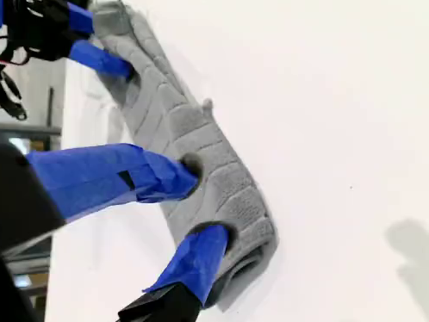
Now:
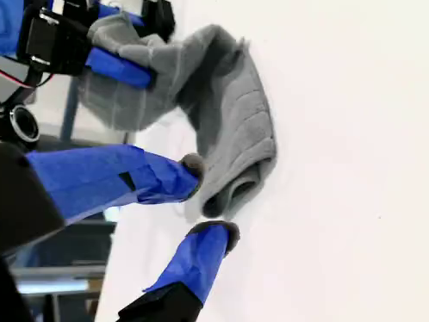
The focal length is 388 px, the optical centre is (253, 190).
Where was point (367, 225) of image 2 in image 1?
[337, 193]
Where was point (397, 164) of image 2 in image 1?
[365, 129]
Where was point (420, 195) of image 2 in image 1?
[391, 158]
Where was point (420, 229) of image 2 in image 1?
[393, 193]
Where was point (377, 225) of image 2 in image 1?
[348, 192]
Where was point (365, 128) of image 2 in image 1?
[328, 92]
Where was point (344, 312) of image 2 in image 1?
[319, 282]
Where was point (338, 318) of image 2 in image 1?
[313, 288]
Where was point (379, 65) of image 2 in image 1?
[338, 23]
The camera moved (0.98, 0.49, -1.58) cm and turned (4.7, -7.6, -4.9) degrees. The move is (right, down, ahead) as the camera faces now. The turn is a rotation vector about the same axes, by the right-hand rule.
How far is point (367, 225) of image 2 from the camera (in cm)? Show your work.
Match in image 1: (337, 193)
Lens distortion: small
Without the rotation = (337, 193) rotated by (-4.7, 7.6, 4.9) degrees = (391, 235)
Parallax in x = 391 − 367 = 24 px
Pixels from centre = 391 − 253 = 138 px
Depth = (focal length × move right − pixels from centre × move ahead) / parallax = (388 × 0.98 − 138 × (-1.58)) / 24 = (380.24 − (-218.04)) / 24 = 598.28 / 24 = 24.9 cm
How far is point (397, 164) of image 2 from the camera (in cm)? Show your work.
Match in image 1: (365, 129)
Lens distortion: small
Without the rotation = (365, 129) rotated by (-4.7, 7.6, 4.9) degrees = (426, 171)
Parallax in x = 426 − 397 = 29 px
Pixels from centre = 426 − 253 = 173 px
Depth = (focal length × move right − pixels from centre × move ahead) / parallax = (388 × 0.98 − 173 × (-1.58)) / 29 = (380.24 − (-273.34)) / 29 = 653.58 / 29 = 22.5 cm
